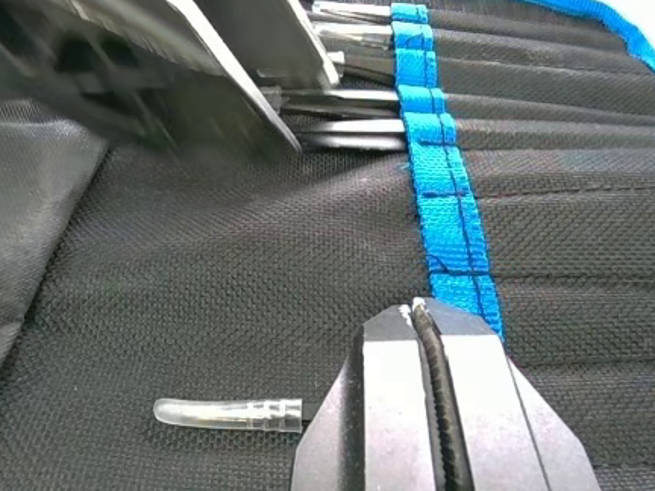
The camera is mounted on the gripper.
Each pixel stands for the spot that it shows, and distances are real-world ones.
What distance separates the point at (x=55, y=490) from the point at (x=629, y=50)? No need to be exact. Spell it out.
Two hundred four millimetres.
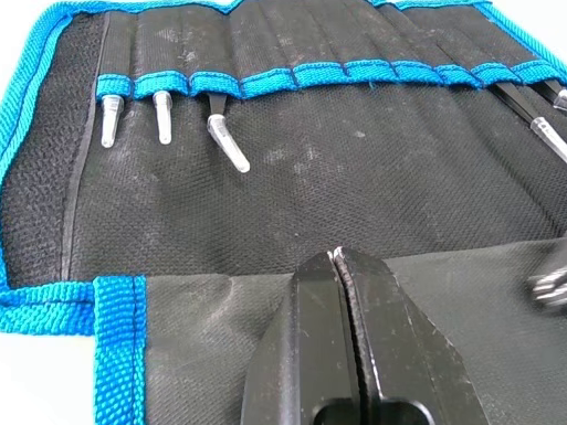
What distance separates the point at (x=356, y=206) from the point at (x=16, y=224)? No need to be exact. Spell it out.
Ninety millimetres.
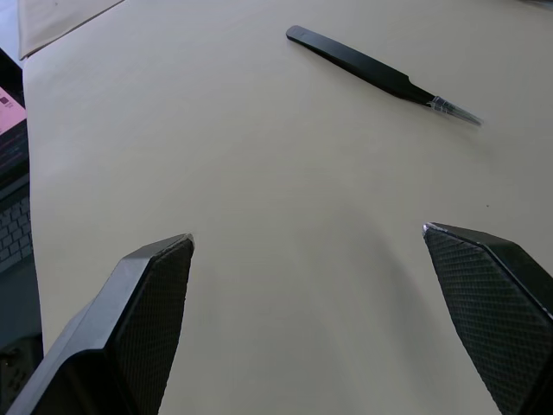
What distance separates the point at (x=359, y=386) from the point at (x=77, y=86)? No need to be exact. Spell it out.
Two hundred eighty millimetres.
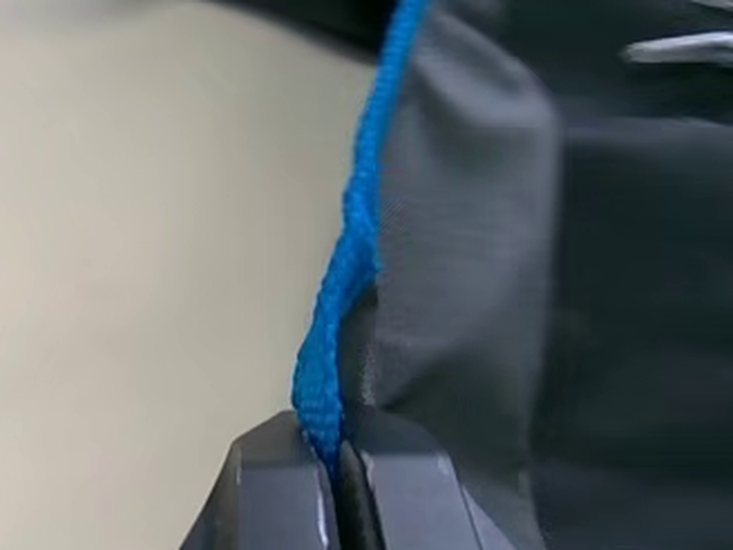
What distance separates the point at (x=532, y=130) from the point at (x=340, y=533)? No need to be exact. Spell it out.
One hundred ten millimetres.
